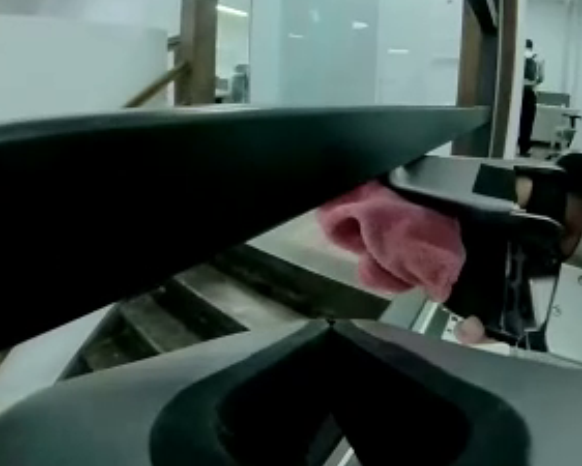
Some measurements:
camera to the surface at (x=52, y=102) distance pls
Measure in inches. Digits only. 43.8
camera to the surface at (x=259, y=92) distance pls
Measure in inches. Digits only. 129.1
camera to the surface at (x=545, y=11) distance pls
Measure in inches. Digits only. 132.9
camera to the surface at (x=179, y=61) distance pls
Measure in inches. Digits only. 56.8
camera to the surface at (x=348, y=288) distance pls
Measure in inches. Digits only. 42.5
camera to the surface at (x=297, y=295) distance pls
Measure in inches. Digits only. 48.6
